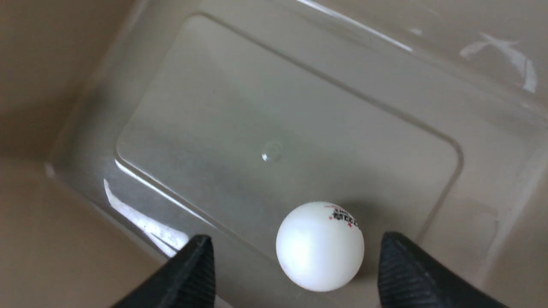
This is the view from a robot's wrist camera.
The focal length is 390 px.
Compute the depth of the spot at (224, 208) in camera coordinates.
0.208 m
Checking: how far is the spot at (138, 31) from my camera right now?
0.233 m
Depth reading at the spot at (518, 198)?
0.180 m
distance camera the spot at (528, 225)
0.176 m
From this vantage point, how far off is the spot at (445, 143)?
0.190 m
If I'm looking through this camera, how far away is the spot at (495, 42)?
0.171 m
